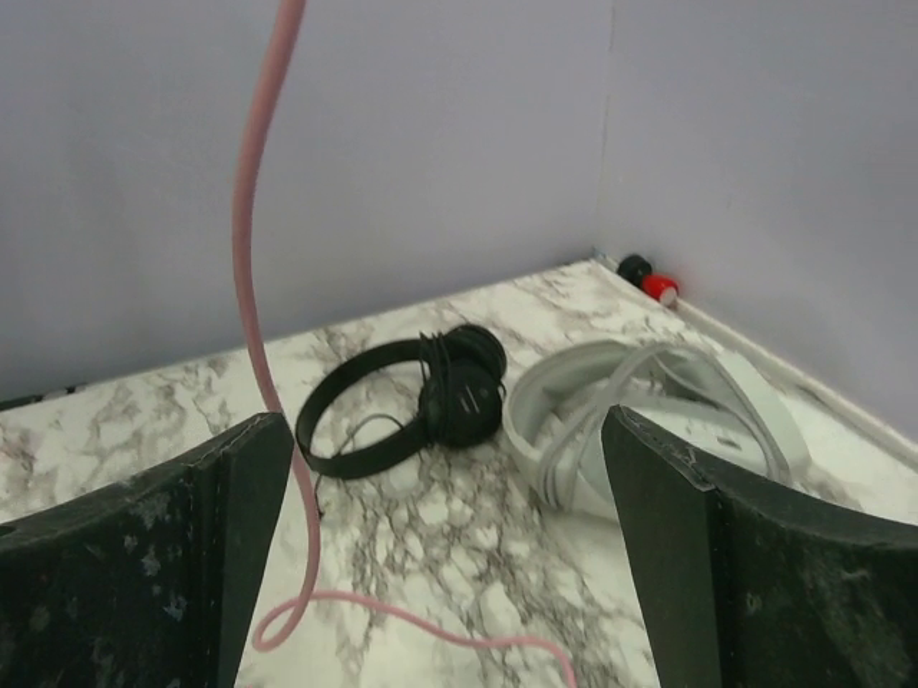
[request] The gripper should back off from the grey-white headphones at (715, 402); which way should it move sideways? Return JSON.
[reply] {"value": "left"}
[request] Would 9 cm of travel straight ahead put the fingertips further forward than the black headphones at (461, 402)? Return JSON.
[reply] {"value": false}
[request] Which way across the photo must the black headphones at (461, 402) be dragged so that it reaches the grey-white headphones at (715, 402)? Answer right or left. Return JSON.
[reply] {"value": "right"}
